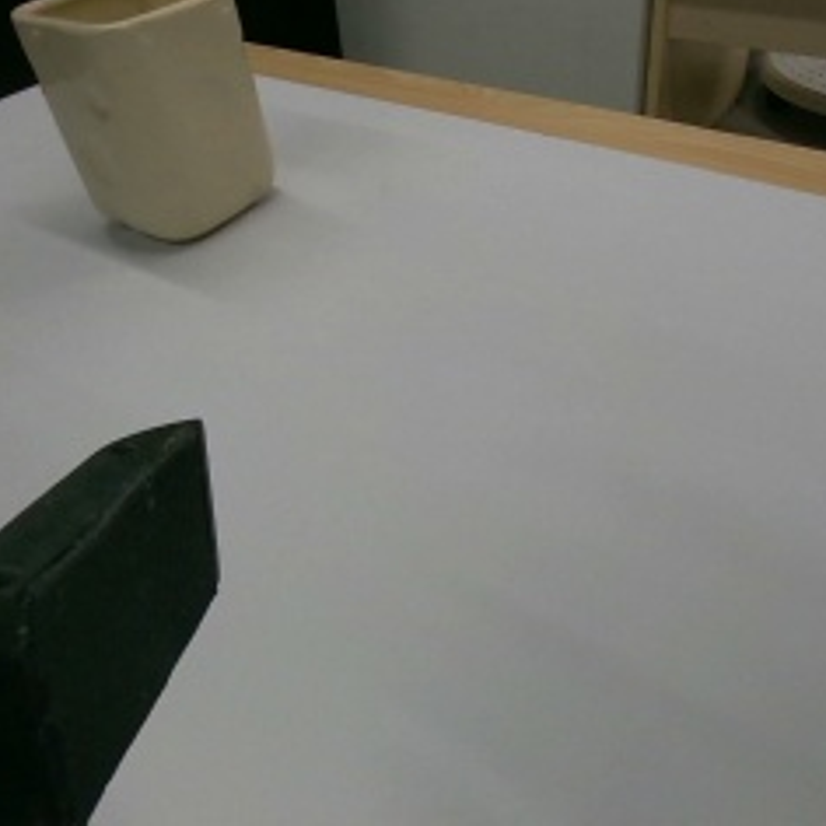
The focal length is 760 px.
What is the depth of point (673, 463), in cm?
26.1
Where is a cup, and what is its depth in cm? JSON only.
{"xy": [134, 47], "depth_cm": 32.2}
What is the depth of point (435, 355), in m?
0.312
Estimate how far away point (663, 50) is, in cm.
143.5
